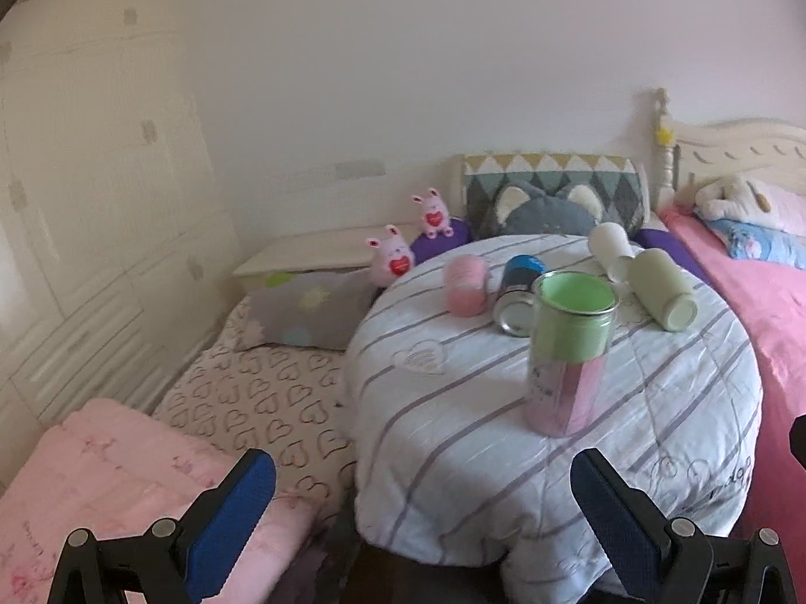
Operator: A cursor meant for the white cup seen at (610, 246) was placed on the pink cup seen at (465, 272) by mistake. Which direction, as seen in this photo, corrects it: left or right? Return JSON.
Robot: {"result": "right"}
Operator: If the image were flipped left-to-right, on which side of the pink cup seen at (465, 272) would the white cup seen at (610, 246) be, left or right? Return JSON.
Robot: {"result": "left"}
